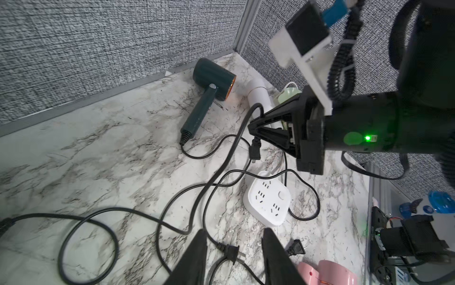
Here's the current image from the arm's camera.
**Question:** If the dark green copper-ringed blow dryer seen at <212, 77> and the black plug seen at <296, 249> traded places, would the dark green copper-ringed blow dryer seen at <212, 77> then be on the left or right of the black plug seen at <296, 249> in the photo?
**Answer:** Right

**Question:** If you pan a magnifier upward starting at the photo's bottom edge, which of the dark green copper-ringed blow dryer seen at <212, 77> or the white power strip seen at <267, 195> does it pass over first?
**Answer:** The white power strip

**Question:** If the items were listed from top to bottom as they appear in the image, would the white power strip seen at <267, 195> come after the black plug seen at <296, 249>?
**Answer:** No

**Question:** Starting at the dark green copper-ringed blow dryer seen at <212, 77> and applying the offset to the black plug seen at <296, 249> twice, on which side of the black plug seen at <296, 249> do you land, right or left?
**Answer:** Right

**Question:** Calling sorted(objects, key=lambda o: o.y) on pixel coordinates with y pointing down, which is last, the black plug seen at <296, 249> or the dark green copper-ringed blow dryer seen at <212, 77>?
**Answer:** The black plug

